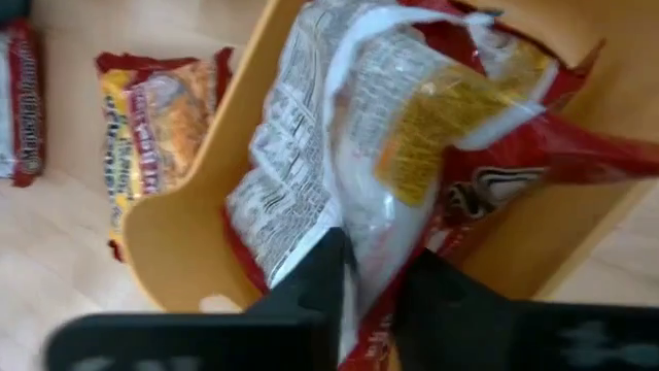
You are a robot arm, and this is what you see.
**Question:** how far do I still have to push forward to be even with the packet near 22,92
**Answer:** 181 mm

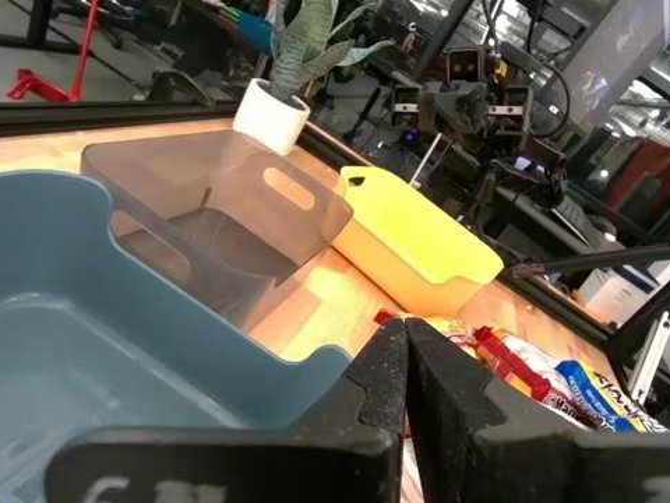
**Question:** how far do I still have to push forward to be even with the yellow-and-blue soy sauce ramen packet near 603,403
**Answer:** 189 mm

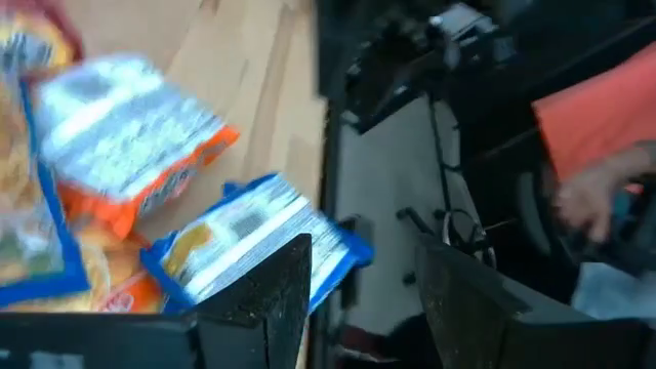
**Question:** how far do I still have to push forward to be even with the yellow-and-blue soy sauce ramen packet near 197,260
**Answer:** 86 mm

